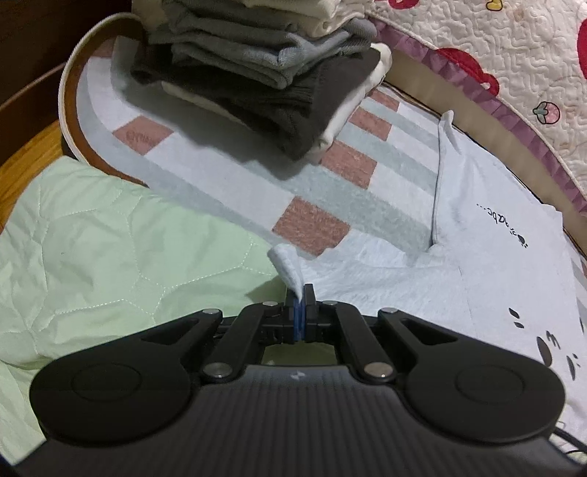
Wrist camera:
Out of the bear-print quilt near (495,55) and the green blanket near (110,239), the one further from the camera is the bear-print quilt.
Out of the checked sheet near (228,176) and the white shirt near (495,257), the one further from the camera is the white shirt.
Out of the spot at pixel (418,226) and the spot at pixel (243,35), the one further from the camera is the spot at pixel (418,226).
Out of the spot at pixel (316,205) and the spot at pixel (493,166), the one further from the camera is the spot at pixel (493,166).
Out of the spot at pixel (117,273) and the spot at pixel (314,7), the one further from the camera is the spot at pixel (314,7).
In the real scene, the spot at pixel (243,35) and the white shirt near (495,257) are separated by 0.440 metres, point to point.
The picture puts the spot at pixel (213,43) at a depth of 0.224 metres.
